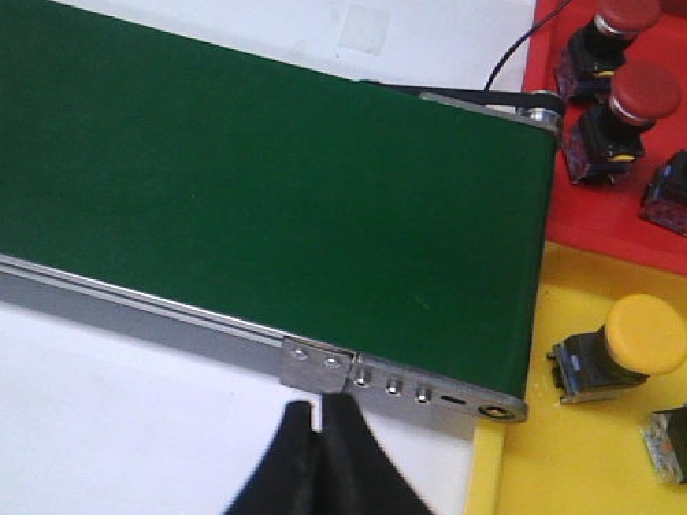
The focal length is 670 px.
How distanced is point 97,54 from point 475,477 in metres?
0.288

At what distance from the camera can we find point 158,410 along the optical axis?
0.347 metres

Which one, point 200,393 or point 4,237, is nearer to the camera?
point 4,237

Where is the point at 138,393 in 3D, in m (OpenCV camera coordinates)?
(-0.107, 0.071, 0.349)

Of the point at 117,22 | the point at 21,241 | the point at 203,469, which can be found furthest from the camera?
the point at 117,22

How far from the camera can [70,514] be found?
0.320m

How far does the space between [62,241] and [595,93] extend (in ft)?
1.106

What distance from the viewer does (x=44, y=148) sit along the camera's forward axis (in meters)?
0.326

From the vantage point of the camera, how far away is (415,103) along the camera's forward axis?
0.364 metres

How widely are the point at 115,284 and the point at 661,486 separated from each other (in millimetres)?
294

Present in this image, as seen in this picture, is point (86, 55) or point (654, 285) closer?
point (86, 55)

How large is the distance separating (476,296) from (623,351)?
0.067 metres

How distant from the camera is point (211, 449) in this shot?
341 mm

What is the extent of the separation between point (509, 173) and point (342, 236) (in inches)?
3.76

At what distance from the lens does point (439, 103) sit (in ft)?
1.200

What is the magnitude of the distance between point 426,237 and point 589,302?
0.131 meters

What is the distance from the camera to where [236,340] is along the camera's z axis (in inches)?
12.93

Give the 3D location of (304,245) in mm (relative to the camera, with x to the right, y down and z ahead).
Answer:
(-19, -6, 320)

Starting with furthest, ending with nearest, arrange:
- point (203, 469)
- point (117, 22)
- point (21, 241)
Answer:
point (117, 22), point (203, 469), point (21, 241)

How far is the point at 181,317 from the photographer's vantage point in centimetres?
30.7

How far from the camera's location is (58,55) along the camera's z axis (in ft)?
1.151

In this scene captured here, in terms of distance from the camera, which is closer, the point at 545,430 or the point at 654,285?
the point at 545,430

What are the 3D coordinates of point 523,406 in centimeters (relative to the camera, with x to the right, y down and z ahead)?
(7.9, 6.5, 30.1)
